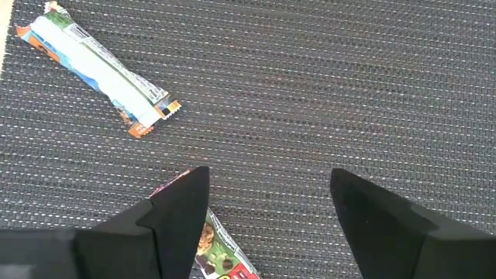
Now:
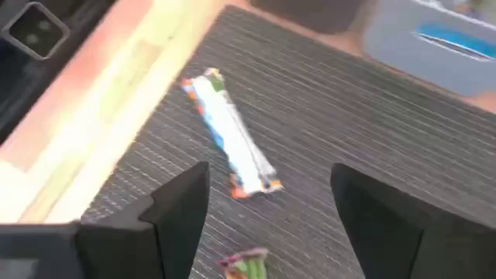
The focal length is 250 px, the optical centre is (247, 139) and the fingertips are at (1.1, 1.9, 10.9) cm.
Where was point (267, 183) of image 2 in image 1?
[164, 108]
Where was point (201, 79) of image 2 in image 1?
[40, 20]
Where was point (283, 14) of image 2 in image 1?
out of view
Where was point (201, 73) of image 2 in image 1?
[38, 13]
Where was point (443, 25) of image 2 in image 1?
out of view
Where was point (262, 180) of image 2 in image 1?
[157, 109]
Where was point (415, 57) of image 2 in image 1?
out of view
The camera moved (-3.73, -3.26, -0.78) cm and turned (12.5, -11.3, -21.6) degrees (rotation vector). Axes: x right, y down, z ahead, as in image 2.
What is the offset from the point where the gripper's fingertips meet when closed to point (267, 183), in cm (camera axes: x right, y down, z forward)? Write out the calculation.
Same point in image 1: (164, 108)
Lens distortion: small
With the camera's turn undone = (164, 108) rotated by (-12.5, 11.3, 21.6) degrees = (222, 144)
Parallax in x = 222 - 267 = -45 px
Pixels from centre = 222 - 247 = -25 px
Depth = (focal length * move right - pixels from centre * move ahead) / parallax = (250 * (-3.73) - (-25) * (-0.78)) / (-45) = (-932.5 - 19.5) / (-45) = -952 / (-45) = 21.2 cm
Right of the camera = (x - centre x) * depth / focal length = (267 - 247) * 21.2 / 250 = 1.7 cm
Down from the camera = (y - centre y) * depth / focal length = (183 - 139) * 21.2 / 250 = 3.7 cm
Offset = (right, down, depth) - fingertips = (1.7, 3.7, 21.2) - (1.1, 1.9, 10.9) = (0.6, 1.8, 10.3) cm
Between the fingers? no
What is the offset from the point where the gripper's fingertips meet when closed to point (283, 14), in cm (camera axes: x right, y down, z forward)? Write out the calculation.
Same point in image 1: out of view, so can't triangulate
Depth by eye ≈ 26.8 cm
Right of the camera = (x - centre x) * depth / focal length = (283 - 247) * 26.8 / 250 = 3.9 cm
Down from the camera = (y - centre y) * depth / focal length = (14 - 139) * 26.8 / 250 = -13.4 cm
Offset = (right, down, depth) - fingertips = (3.9, -13.4, 26.8) - (1.1, 1.9, 10.9) = (2.8, -15.3, 15.9) cm
Between the fingers? no
